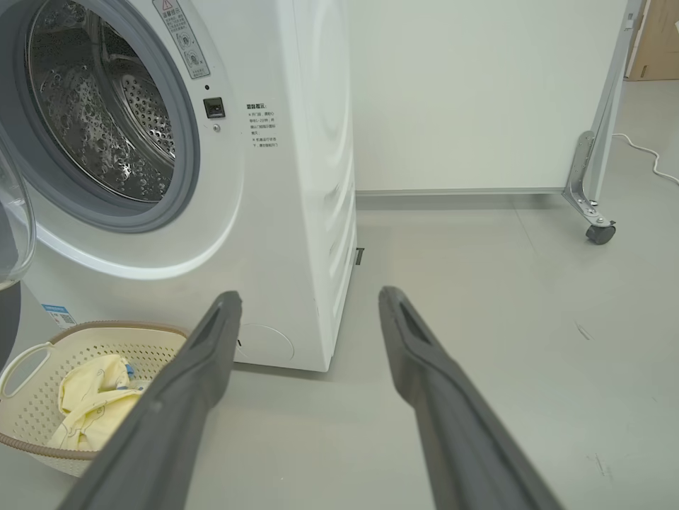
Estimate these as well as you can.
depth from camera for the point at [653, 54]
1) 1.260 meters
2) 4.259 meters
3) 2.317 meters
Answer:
3) 2.317 meters
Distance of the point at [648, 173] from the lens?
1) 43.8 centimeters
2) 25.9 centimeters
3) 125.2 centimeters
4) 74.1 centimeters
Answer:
3) 125.2 centimeters
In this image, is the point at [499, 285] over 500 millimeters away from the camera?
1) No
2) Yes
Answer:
2) Yes
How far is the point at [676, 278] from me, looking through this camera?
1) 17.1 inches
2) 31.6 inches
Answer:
2) 31.6 inches
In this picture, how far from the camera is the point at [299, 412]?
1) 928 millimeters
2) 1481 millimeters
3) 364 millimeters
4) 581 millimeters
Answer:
4) 581 millimeters
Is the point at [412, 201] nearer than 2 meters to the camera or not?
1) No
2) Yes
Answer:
2) Yes
